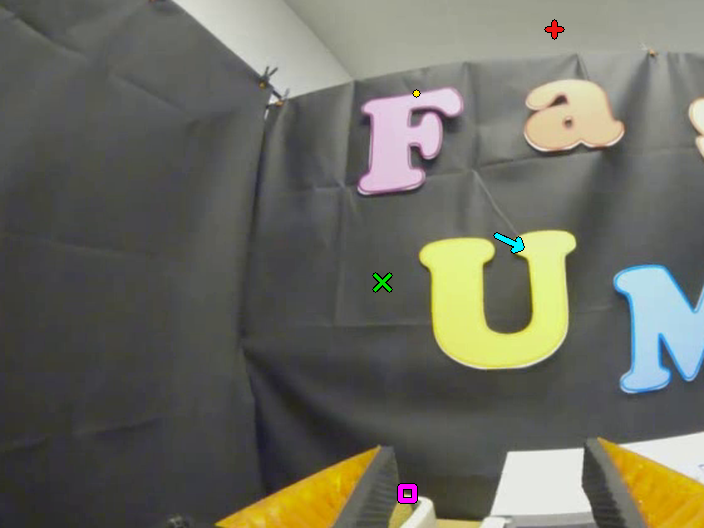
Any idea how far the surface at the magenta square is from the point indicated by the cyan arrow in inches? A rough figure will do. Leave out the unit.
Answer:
27
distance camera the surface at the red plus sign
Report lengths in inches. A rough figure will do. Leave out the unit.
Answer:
70
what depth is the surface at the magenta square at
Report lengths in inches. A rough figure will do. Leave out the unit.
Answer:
31
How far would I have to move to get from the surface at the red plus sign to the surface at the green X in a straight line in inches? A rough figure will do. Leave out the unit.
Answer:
83
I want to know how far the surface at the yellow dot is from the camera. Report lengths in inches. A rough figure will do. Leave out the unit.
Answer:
42
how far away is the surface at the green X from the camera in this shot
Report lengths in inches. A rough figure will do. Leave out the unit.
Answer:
36
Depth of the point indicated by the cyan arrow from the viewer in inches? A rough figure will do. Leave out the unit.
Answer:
32
